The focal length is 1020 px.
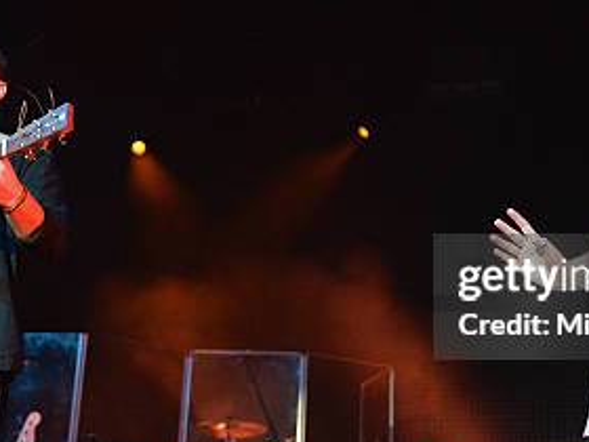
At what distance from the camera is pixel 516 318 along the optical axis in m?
10.5

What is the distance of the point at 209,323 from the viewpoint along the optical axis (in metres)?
9.98

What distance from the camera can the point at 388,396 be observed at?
953cm

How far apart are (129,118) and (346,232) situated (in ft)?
7.72

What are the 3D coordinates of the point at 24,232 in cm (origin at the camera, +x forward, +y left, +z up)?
(294, 77, -3)

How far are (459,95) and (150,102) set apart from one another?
2918mm

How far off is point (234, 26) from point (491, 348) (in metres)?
3.69

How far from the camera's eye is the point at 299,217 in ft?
33.2

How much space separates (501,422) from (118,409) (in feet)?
11.4

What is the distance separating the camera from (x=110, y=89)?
933 centimetres

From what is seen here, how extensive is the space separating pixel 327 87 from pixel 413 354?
2.58m

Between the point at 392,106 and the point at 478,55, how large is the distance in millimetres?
945

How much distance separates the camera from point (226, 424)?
27.9ft

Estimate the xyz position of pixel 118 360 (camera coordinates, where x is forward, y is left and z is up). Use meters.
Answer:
(9.64, 1.63, -1.29)

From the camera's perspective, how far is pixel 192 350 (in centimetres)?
921

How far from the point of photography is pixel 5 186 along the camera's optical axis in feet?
9.21

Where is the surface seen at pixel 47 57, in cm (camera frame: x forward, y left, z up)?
(870, 210, 139)

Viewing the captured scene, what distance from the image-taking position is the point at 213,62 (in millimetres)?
9164
